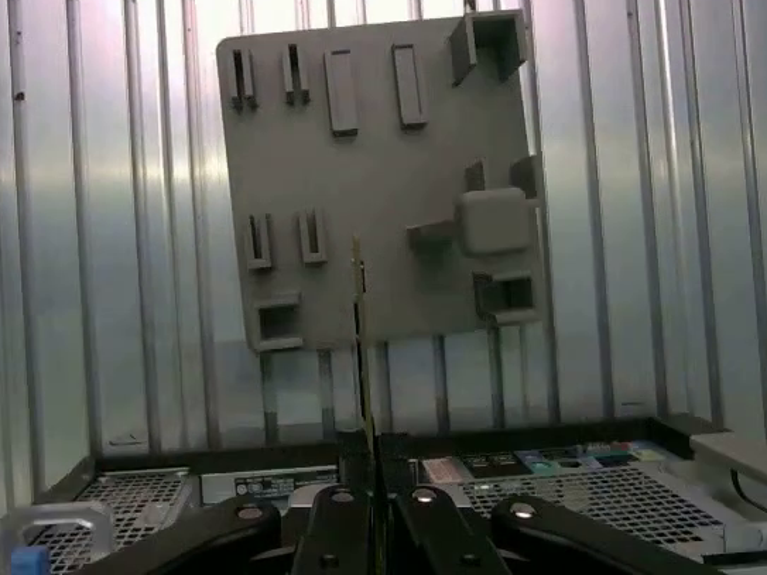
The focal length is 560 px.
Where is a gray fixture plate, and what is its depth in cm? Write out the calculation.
Position in the image: (390, 178)
Endpoints: (368, 26), (398, 336)
Apparent span = sqrt((398 - 368)^2 + (336 - 26)^2) = 311 px
Real span ≈ 21.2 cm
Distance from the camera = focal length * real span / apparent span = 560 * 21.2 / 311 = 38.2 cm
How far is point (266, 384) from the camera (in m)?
0.379
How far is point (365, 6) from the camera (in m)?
0.390
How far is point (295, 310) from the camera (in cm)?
37.4
